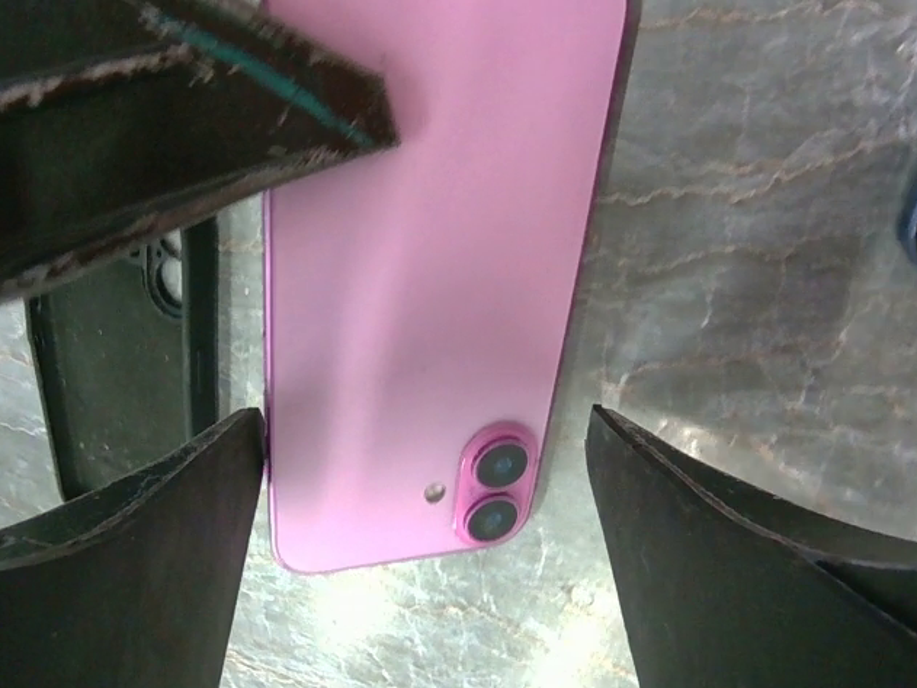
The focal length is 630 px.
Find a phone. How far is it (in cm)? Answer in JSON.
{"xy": [425, 240], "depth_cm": 13.3}
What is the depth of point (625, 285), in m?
0.149
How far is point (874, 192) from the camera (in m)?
0.123
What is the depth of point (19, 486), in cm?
29.3
